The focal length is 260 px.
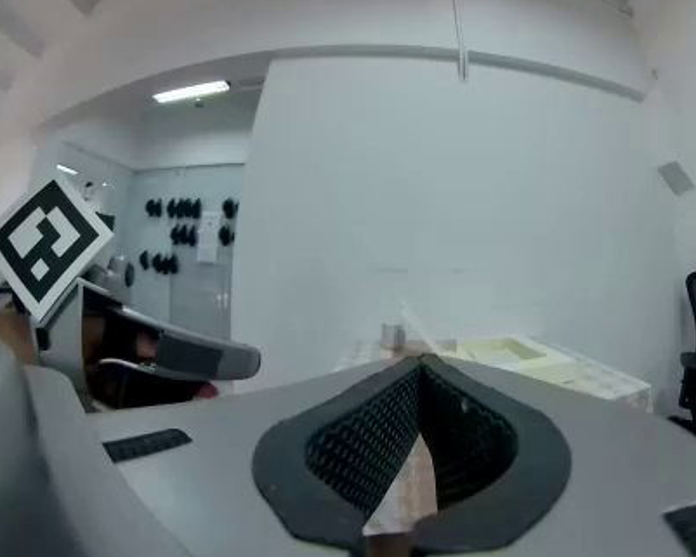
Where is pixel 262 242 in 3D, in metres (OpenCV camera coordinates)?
(-0.379, -0.152, 1.171)

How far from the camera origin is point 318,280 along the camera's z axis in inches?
44.27

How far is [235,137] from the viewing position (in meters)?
2.994

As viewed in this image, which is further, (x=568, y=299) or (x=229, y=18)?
(x=229, y=18)

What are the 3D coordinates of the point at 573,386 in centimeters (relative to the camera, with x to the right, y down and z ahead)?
(51.8, 29.2, 47.8)

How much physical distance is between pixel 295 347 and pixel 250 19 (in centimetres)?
182.1

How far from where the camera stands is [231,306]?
3.982ft

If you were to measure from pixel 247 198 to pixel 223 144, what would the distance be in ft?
8.279

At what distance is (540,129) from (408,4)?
3.385 ft

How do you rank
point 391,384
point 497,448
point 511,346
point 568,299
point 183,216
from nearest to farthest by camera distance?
point 497,448
point 391,384
point 511,346
point 568,299
point 183,216

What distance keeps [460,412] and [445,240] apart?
3.349 ft

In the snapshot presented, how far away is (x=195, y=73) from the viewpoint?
1.298 meters

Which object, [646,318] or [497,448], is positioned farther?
[646,318]

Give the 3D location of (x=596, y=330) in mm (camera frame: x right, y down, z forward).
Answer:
(1106, 301, 877)

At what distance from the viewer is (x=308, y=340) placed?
114.4cm

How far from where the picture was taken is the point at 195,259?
138.58 inches

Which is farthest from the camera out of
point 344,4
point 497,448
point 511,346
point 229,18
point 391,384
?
point 229,18

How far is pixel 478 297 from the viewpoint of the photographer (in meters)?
0.992

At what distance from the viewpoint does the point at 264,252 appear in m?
1.171

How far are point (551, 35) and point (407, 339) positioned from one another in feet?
5.981

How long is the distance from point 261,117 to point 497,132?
115.8 centimetres

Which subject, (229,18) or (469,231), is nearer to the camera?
(469,231)

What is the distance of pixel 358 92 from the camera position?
41.74 inches
